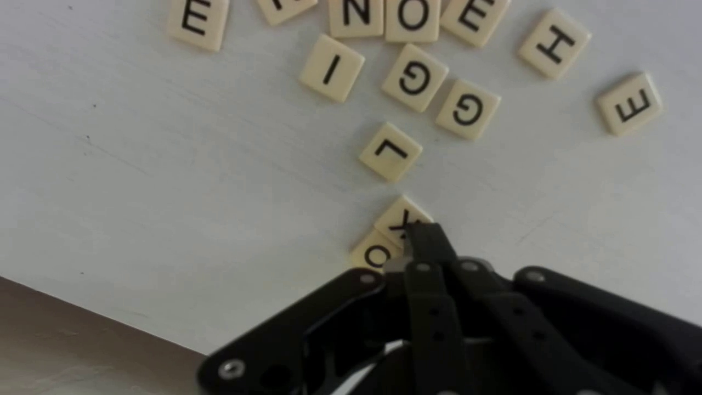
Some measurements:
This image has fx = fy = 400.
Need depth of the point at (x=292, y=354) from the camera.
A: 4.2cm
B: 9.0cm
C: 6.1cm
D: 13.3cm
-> B
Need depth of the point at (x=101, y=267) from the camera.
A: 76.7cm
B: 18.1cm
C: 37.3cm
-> B
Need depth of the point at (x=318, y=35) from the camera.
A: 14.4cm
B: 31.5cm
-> A
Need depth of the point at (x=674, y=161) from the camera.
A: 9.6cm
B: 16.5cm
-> B
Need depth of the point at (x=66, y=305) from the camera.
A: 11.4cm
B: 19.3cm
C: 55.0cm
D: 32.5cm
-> B
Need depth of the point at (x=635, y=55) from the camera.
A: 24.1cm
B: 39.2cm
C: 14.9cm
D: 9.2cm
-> C
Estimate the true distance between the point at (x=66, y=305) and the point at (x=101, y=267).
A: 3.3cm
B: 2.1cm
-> A
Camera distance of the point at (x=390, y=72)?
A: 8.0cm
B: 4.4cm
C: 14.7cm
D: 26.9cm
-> C
